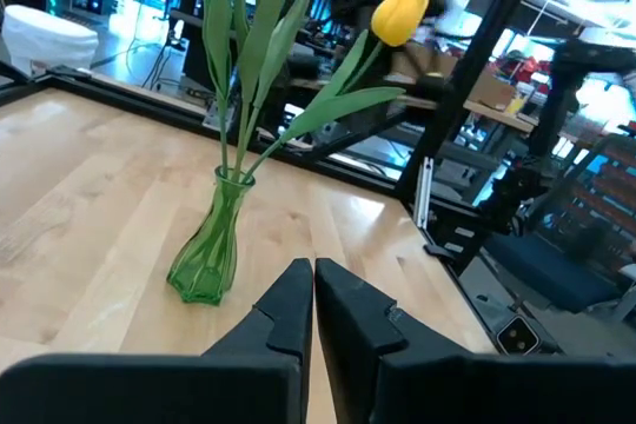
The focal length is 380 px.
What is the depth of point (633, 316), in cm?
281.6
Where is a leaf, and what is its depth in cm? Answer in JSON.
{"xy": [283, 34], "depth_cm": 27.1}
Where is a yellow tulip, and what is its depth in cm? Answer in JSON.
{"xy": [398, 24], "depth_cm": 29.5}
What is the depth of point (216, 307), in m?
0.368
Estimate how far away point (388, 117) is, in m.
0.742
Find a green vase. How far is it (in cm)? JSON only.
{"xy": [201, 270], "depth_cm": 35.4}
